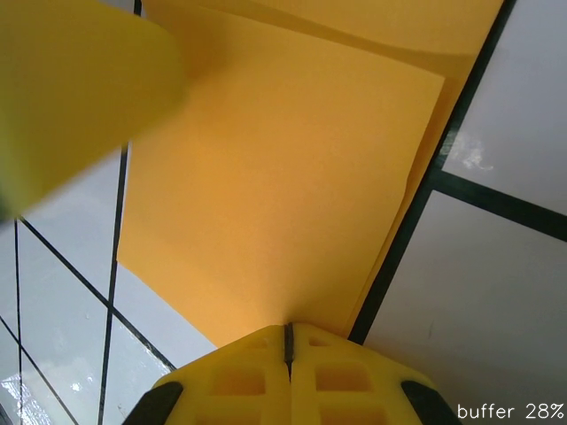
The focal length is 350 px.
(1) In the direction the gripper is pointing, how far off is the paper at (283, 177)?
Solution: 14 mm.
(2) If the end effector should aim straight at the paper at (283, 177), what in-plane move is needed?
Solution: Left: 2 mm and up: 42 mm.
